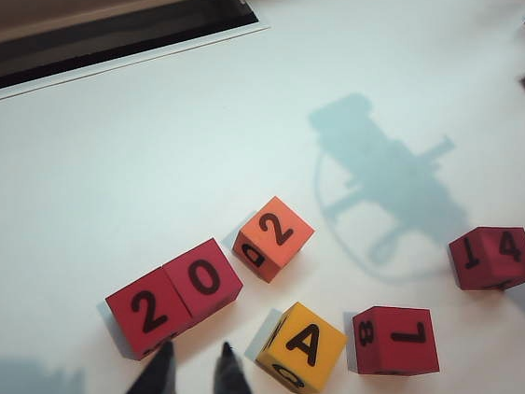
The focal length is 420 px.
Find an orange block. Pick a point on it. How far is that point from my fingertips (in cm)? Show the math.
Where the fingertips would meet: pixel (196, 358), depth ≈ 9.5 cm
Orange block: pixel (274, 235), depth ≈ 38.2 cm
Ahead = object depth − fingertip depth = 38.2 − 9.5 = 28.7 cm
Right of the fingertips ≈ 4.2 cm
Down from the fingertips ≈ 0.5 cm
Distance = √(ahead² + right² + down²) = √(28.7² + 4.2² + 0.5²) = 29.0 cm
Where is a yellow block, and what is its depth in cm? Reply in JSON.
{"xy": [302, 345], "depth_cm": 34.2}
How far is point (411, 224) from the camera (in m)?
0.467
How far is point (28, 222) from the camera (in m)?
0.407
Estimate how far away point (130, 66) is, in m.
0.511
